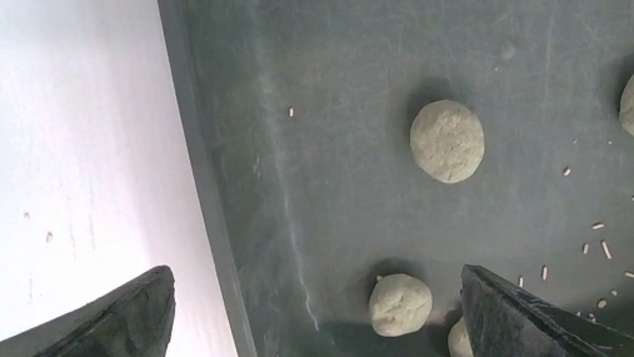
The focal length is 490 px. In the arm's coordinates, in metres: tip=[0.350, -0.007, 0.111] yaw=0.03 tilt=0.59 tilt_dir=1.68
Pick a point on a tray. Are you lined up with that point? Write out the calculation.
Tray: at (420, 4)
Where the gripper would land: (330, 200)
Error right in the image ≈ 0.041 m
Error up in the image ≈ 0.089 m
Image right, in the arm's axes = (cos(yaw), sin(yaw)) = (cos(0.03), sin(0.03)) = (1.000, 0.030)
Image up, in the arm's axes = (-sin(yaw), cos(yaw)) = (-0.030, 1.000)
Move = error right × image right + error up × image up = 0.041 × (1.000, 0.030) + 0.089 × (-0.030, 1.000) = (0.038, 0.090) m
Goal = tip + move = (0.350, -0.007) + (0.038, 0.090) = (0.388, 0.083) m
Length of the move = √(0.038² + 0.090²) = 0.098 m
Lined up (within 0.02 m)? 0.098 ≥ 0.02, so no
